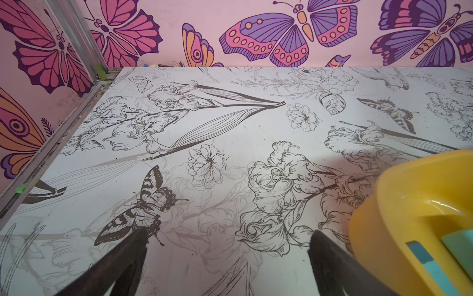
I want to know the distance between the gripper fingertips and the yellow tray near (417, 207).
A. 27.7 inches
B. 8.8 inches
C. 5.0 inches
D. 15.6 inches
B. 8.8 inches
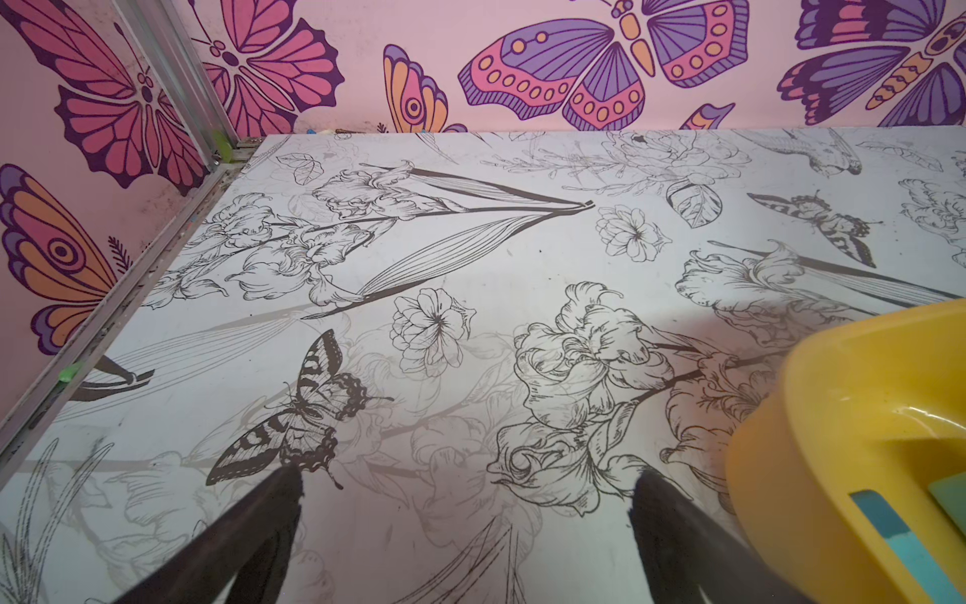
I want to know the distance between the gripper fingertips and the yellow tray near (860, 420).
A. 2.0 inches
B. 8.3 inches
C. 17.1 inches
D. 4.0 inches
B. 8.3 inches
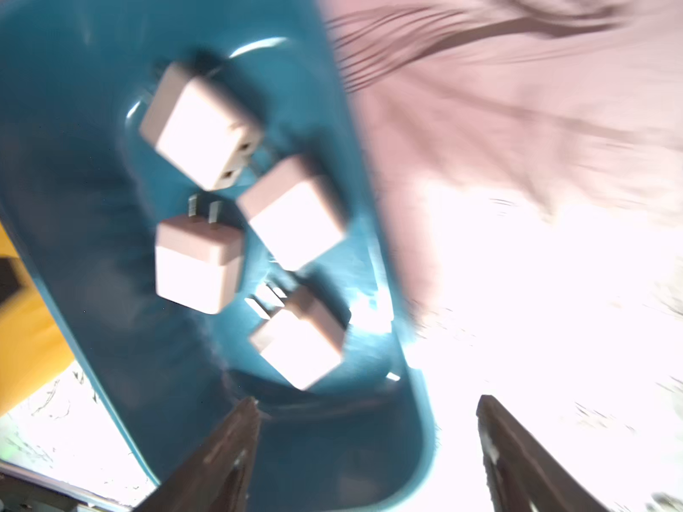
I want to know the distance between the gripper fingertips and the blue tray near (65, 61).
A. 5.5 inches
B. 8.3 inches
B. 8.3 inches
